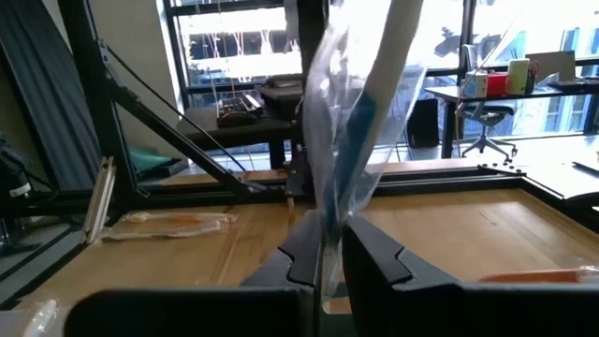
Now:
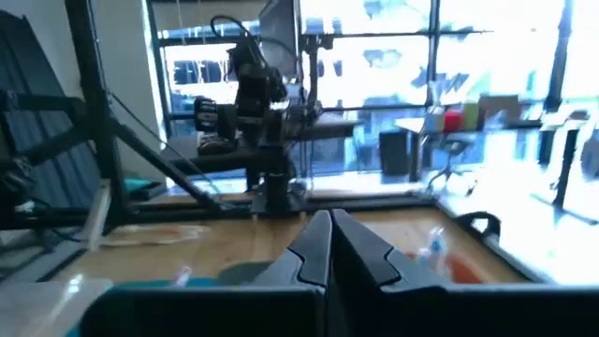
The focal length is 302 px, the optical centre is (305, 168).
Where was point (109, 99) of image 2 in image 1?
[103, 54]
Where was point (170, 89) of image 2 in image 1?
[187, 63]
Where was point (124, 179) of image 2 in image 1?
[131, 156]
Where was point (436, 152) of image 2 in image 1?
[468, 122]
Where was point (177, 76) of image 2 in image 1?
[193, 50]
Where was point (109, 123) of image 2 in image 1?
[104, 84]
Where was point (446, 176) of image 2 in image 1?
[479, 149]
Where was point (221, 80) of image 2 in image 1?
[237, 53]
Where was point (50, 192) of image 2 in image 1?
[71, 170]
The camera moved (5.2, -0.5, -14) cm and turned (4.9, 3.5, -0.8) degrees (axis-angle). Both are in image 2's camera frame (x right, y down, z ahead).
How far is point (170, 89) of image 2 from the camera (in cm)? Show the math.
Match in image 1: (187, 63)
Lens distortion: small
Corrected for the turn = (187, 63) rotated by (-4.9, -3.5, 0.8) degrees = (170, 87)
Shift in y = 87 - 89 = -2 px, too small to triangulate
Depth: about 332.4 cm
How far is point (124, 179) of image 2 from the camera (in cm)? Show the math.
Match in image 1: (131, 156)
Lens distortion: small
Corrected for the turn = (131, 156) rotated by (-4.9, -3.5, 0.8) degrees = (106, 179)
Shift in x = 106 - 124 = -18 px
Pixels from centre = 106 - 305 = -199 px
Depth = (focal length * move right - pixels from centre * move ahead) / shift = (302 * 5.2 - (-199) * (-14)) / (-18) = (1570.4 - 2786) / (-18) = -1215.6 / (-18) = 67.5 cm
